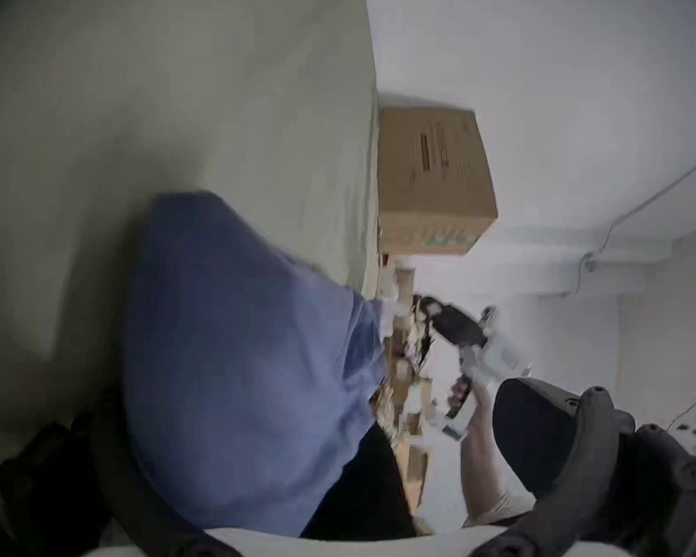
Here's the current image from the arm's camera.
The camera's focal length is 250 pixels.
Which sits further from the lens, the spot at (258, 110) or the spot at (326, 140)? The spot at (326, 140)
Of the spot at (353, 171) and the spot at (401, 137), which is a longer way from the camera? The spot at (401, 137)
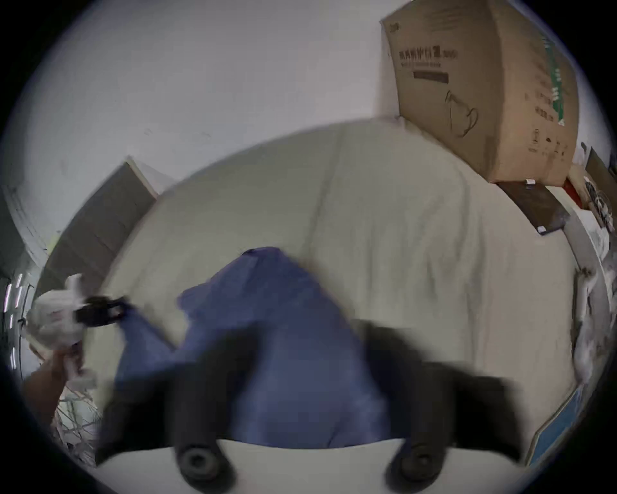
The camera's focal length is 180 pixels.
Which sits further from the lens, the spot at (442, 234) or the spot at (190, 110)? The spot at (190, 110)
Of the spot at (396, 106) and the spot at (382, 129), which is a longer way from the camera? The spot at (396, 106)
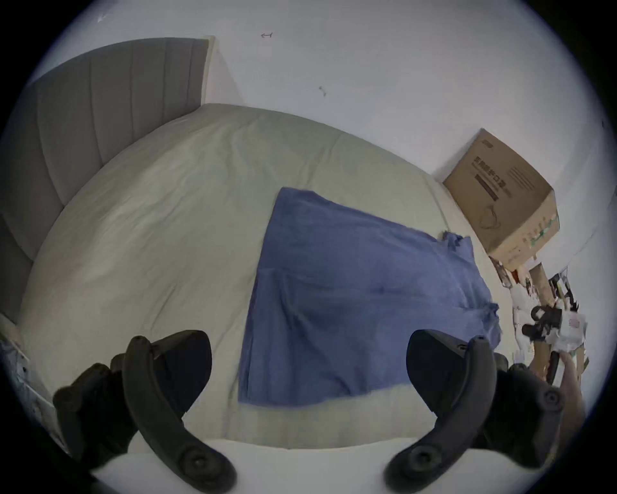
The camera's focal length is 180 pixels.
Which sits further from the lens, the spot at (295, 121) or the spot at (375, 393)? The spot at (295, 121)
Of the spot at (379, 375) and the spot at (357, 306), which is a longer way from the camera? The spot at (357, 306)
